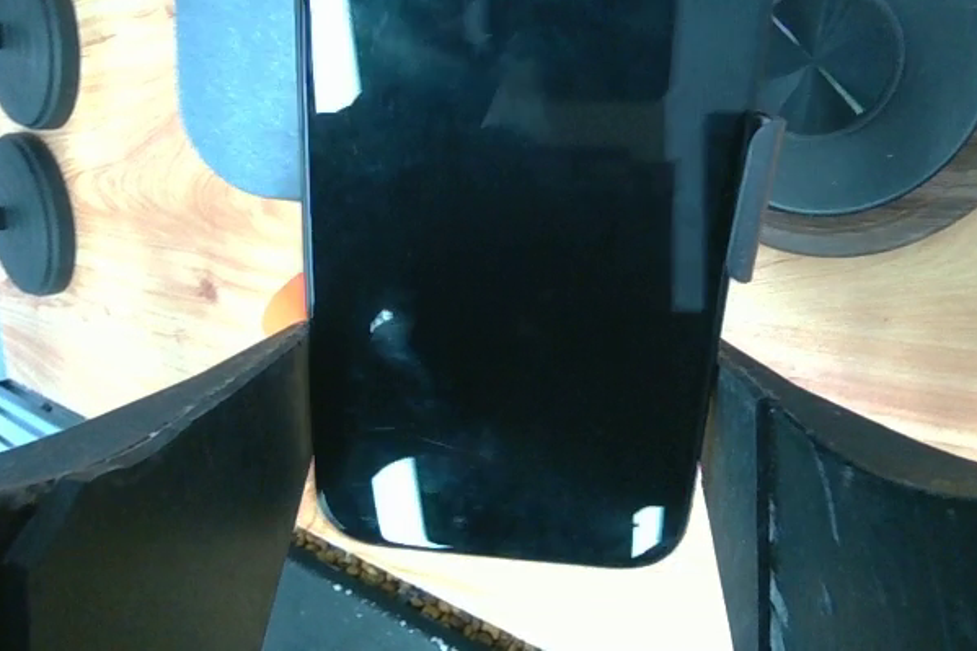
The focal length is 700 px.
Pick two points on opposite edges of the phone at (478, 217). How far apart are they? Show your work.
Real span: about 6.6 cm
Endpoints: (305, 217), (731, 217)
Span in pixels = 731 - 305 = 426 px
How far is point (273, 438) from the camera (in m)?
0.121
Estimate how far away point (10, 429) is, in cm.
60.0
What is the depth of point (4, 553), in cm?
6.2
